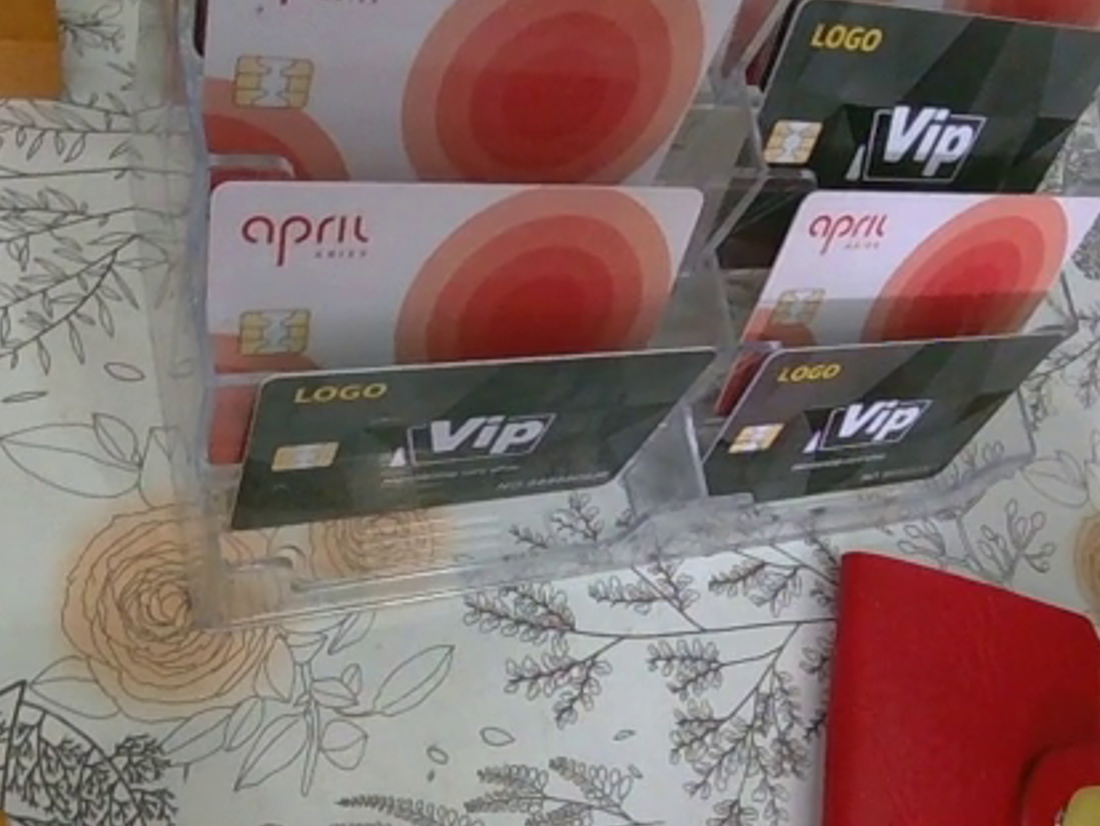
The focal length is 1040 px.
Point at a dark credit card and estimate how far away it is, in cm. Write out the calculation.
Position in the image: (344, 443)
Opposite edges: (248, 455), (676, 403)
Apparent size = sqrt((676 - 248)^2 + (455 - 403)^2) = 431 px
Actual size ≈ 8.4 cm
Distance from the camera = focal length * actual size / apparent size = 1040 * 8.4 / 431 = 20.3 cm
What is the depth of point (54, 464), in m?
0.196
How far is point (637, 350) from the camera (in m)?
0.205
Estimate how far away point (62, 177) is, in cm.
21.4
